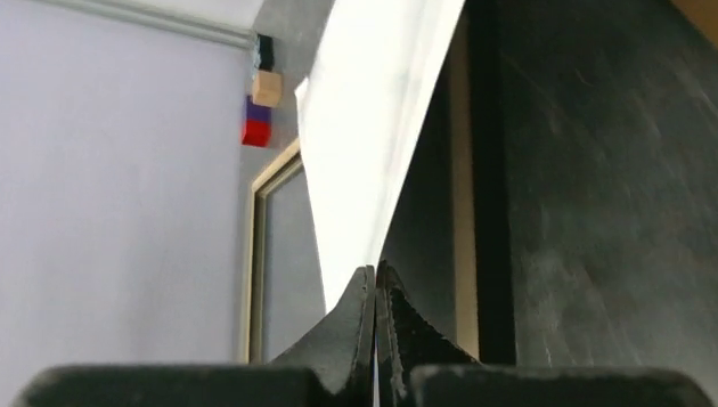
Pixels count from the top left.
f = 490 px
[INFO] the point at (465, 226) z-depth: 0.24 meters
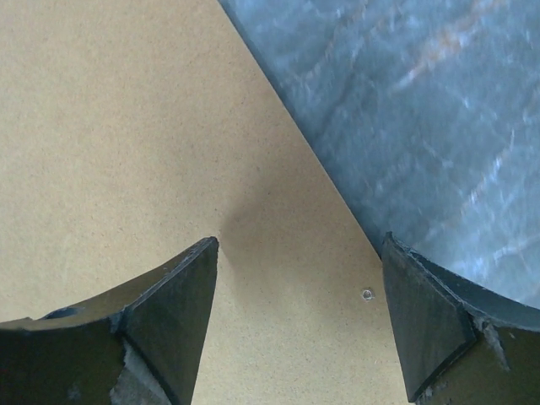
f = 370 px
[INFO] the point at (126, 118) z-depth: 0.17 meters
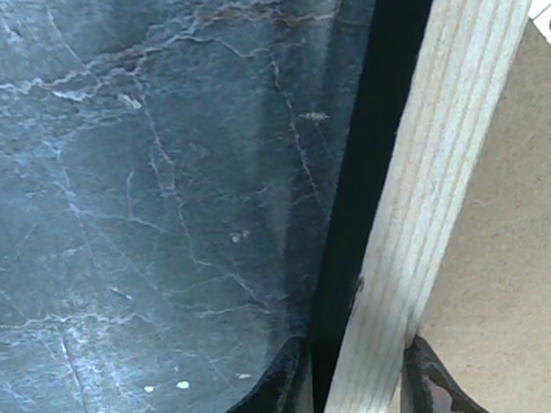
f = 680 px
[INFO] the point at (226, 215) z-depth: 0.13 meters
